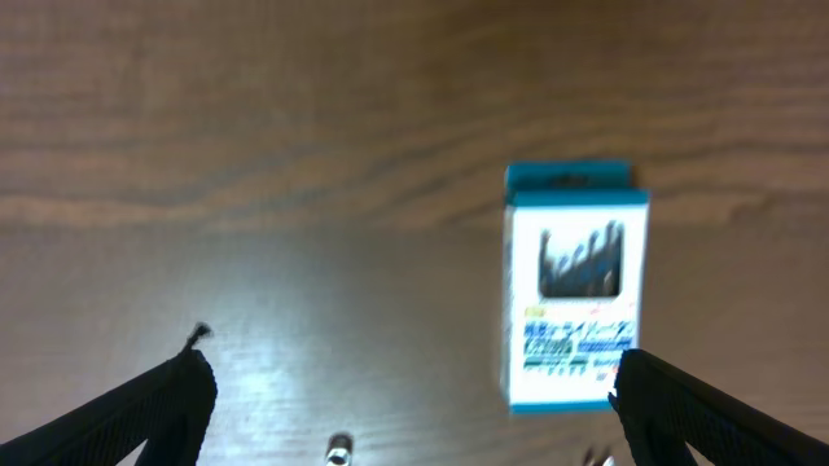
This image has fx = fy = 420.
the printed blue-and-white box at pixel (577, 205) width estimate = 7.8 centimeters
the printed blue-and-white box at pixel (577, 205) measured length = 14.8 centimeters
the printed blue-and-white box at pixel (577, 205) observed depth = 23.2 centimeters
